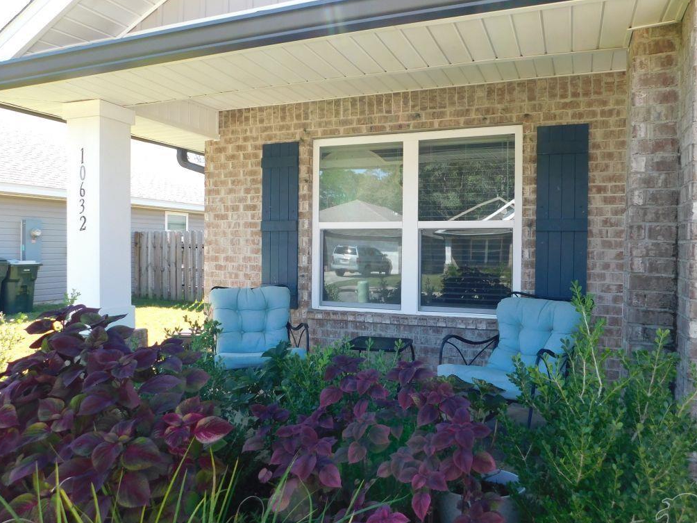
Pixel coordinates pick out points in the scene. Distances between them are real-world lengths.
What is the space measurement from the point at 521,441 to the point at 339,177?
387 cm

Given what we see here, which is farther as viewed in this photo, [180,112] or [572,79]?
[180,112]

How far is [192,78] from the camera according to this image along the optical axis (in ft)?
14.0

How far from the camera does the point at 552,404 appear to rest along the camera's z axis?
1958mm

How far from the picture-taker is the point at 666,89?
2864 millimetres

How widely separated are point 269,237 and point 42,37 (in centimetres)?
256

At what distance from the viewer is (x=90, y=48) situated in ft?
12.6

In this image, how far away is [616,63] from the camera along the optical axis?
13.5ft

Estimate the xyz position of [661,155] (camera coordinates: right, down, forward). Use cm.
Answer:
(171, -57, 285)

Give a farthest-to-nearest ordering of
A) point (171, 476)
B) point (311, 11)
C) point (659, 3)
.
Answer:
point (311, 11) → point (659, 3) → point (171, 476)

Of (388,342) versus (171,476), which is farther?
(388,342)

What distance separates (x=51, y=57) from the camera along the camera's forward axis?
3955mm

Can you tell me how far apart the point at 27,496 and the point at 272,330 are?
3621 mm

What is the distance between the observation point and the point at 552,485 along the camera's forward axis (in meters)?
1.82

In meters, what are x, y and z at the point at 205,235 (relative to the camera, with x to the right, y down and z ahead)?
(-1.60, -0.29, 6.06)

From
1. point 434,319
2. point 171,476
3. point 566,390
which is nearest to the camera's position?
point 171,476

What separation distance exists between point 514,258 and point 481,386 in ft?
9.30

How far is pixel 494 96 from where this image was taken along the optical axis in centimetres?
467

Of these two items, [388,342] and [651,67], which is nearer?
[651,67]

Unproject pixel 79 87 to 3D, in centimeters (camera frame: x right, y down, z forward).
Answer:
(-220, -142, 442)

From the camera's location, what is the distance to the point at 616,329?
4.24 metres

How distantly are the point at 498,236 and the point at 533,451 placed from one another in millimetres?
3000

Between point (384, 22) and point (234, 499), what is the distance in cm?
257
